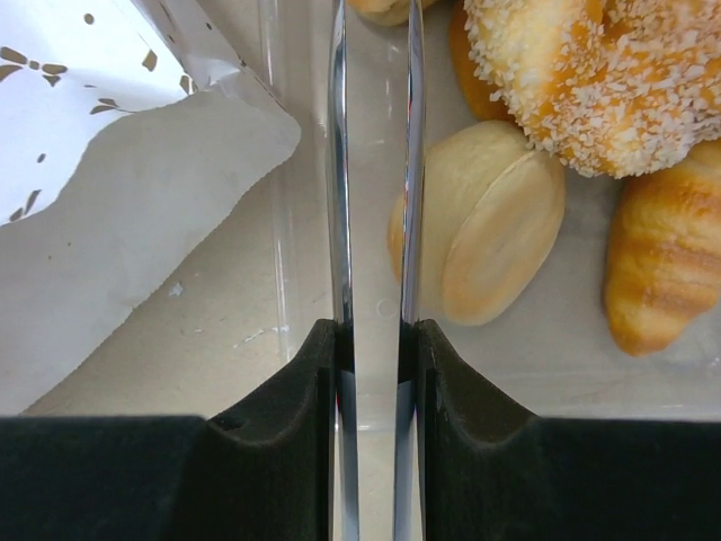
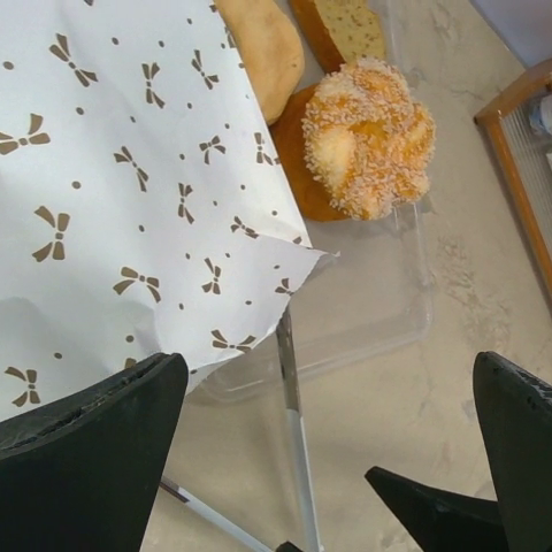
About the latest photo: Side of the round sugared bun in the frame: right.
